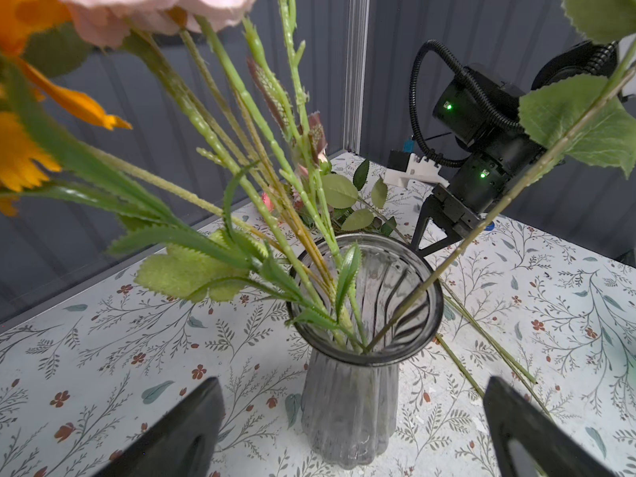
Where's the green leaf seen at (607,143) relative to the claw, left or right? right
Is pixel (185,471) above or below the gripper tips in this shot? below
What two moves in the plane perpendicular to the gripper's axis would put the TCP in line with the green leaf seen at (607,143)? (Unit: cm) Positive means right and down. (13.0, -6.7)
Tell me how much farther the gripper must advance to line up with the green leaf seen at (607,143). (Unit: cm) 7.9
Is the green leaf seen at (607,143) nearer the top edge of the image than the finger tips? yes
